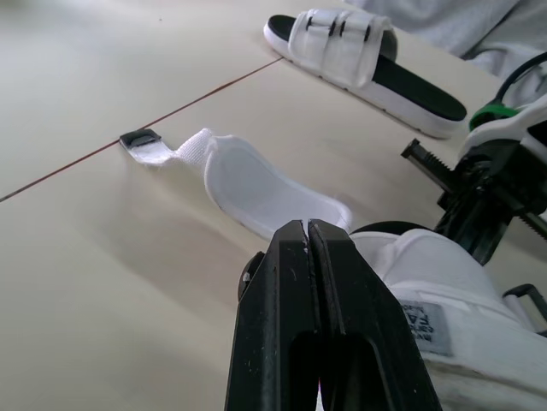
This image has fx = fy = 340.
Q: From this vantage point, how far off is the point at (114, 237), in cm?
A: 18.4 cm
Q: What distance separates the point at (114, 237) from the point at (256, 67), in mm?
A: 244 mm
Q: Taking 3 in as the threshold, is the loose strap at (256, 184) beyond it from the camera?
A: yes
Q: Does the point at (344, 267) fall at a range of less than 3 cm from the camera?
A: no
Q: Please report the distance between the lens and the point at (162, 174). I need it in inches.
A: 8.8 in
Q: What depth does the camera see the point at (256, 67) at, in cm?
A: 35.2 cm
